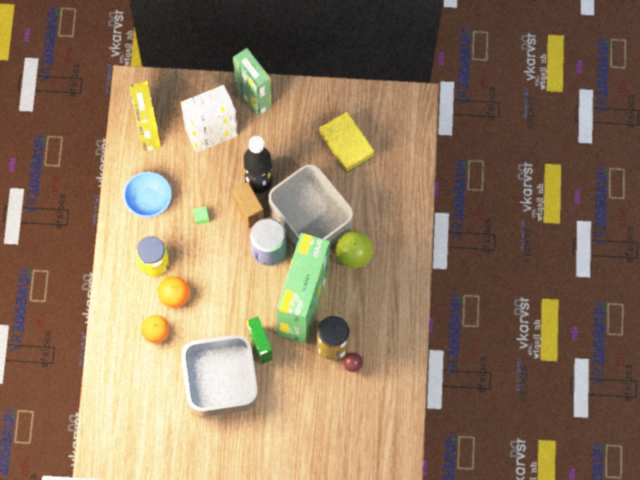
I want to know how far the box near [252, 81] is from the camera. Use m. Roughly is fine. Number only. 4.2
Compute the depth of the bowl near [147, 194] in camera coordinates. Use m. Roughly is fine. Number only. 4.3
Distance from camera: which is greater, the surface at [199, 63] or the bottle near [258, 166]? surface at [199, 63]
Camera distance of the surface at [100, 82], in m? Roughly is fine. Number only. 5.1
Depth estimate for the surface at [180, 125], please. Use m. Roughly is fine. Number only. 4.3
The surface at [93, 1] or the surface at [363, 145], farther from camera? surface at [93, 1]
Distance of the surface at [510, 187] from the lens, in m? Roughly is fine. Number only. 5.0
